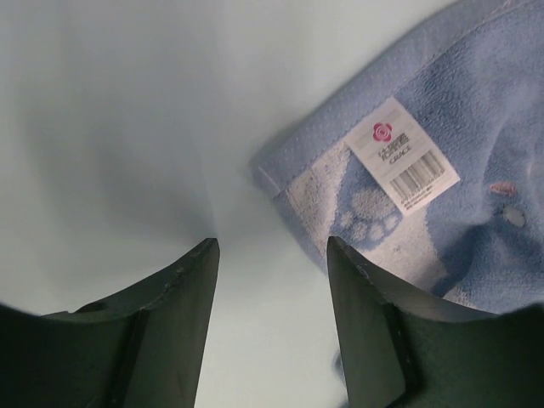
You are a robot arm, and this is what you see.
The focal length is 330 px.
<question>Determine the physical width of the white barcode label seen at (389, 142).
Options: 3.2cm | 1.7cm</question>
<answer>3.2cm</answer>
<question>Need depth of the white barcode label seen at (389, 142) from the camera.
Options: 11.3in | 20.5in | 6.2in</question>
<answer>6.2in</answer>
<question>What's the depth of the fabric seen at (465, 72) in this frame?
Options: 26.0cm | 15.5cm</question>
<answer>15.5cm</answer>
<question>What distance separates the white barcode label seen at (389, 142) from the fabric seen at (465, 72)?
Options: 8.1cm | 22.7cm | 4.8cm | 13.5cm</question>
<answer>4.8cm</answer>
